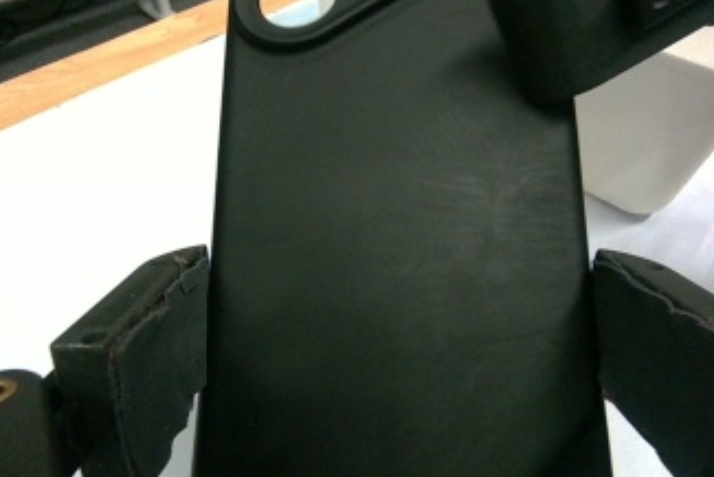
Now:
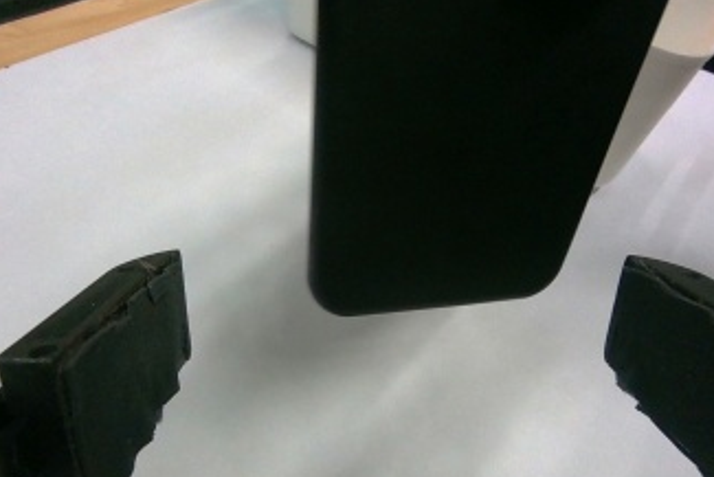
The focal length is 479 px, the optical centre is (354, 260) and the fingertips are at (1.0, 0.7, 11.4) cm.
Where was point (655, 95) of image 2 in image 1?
[712, 119]
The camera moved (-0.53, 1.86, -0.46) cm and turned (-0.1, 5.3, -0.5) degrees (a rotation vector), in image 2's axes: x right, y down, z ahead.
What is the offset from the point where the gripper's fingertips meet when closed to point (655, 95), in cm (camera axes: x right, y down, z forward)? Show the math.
Same point in image 1: (712, 119)
Lens distortion: small
Corrected for the turn = (712, 119) rotated by (0.1, -5.3, 0.5) degrees = (648, 129)
Parallax in y = 129 − 95 = 34 px
Pixels from centre = 129 − 260 = -131 px
Depth = (focal length × move down − pixels from centre × move ahead) / parallax = (479 × 1.86 − (-131) × (-0.46)) / 34 = (890.94 − 60.26) / 34 = 830.68 / 34 = 24.4 cm
Right of the camera ≈ 15.6 cm
Down from the camera ≈ -8.5 cm
Offset = (right, down, depth) − fingertips = (15.6, -8.5, 24.4) − (1.0, 0.7, 11.4) = (14.6, -9.2, 13.0) cm
Between the fingers? no
